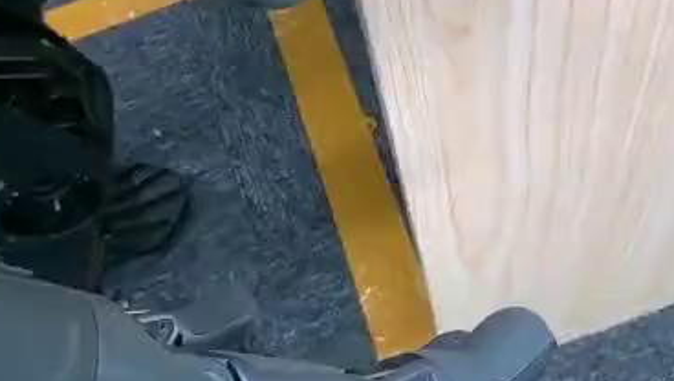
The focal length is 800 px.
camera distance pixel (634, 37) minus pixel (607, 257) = -23.6 cm
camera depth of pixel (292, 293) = 78.5 cm
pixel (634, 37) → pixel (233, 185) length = 59.0 cm
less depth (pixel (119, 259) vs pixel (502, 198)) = pixel (502, 198)
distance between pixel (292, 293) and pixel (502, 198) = 41.8 cm
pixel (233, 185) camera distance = 84.3 cm
